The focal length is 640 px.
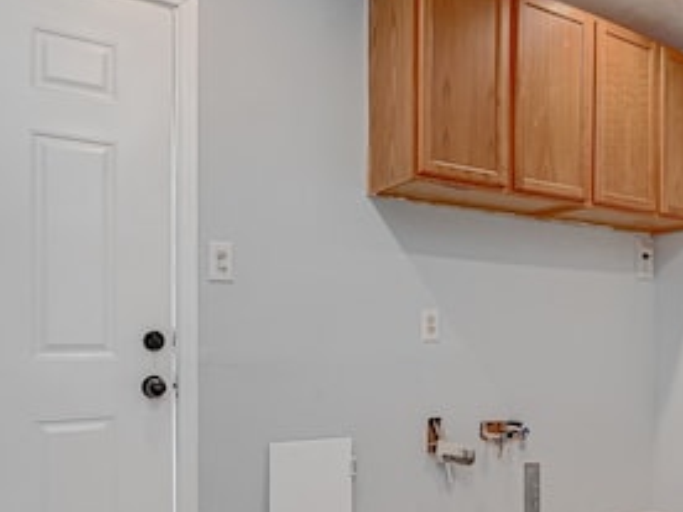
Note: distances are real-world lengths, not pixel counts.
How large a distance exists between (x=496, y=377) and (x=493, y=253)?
54cm

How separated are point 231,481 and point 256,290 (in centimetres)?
66

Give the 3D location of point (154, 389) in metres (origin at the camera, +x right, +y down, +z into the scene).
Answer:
(-0.58, 0.43, 2.06)

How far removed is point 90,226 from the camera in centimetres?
207

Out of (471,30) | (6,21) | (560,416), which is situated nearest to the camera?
(6,21)

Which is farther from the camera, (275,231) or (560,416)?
(560,416)

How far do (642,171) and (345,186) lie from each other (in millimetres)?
1325

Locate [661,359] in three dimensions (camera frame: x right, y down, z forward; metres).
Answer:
(1.66, 0.54, 3.15)

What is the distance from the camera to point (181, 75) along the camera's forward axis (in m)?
2.25

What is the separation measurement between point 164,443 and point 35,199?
2.74 ft

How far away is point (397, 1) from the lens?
244cm

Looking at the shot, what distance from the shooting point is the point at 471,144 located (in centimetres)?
235

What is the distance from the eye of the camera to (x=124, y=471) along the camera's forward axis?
2.01 meters

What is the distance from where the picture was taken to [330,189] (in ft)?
8.09

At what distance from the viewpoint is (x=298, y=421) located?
2297 mm

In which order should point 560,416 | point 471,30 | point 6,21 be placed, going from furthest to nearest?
1. point 560,416
2. point 471,30
3. point 6,21

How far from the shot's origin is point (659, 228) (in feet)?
10.3

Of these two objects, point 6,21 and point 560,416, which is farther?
point 560,416

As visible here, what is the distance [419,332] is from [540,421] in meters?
0.77

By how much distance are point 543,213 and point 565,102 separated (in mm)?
488

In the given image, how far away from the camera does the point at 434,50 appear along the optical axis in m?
2.34

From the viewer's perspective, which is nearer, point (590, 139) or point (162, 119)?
point (162, 119)

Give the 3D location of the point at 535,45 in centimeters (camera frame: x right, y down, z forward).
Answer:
(76, -79, 254)
